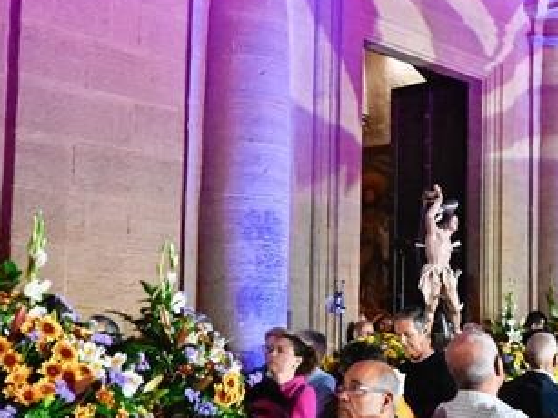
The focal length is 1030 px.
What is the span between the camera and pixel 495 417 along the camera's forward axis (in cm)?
448

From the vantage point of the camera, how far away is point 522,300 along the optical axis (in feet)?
48.8

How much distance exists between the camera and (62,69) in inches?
345

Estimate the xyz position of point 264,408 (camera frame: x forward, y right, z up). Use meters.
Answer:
(5.46, -0.07, -1.06)

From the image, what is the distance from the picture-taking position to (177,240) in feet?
31.3

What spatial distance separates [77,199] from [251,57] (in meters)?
2.71

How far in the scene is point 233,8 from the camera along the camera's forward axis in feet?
34.8

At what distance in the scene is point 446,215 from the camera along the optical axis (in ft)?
43.3

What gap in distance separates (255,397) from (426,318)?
245 inches

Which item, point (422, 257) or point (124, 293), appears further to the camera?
point (422, 257)

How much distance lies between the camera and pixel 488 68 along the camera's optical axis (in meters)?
14.8

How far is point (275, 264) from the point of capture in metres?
10.3

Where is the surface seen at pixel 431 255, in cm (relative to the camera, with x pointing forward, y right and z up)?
(1244, 187, -57)

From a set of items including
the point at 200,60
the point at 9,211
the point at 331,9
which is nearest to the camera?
the point at 9,211

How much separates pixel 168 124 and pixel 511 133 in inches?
281

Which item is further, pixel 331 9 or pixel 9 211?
pixel 331 9

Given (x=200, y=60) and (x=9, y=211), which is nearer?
(x=9, y=211)

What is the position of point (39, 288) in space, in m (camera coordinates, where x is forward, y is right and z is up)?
(4.21, -0.96, -0.32)

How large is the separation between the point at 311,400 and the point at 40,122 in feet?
13.6

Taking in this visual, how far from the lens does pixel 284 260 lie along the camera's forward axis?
10461 mm

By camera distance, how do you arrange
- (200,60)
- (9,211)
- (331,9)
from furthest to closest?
1. (331,9)
2. (200,60)
3. (9,211)

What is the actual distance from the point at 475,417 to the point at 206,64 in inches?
267

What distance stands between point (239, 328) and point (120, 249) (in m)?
1.71
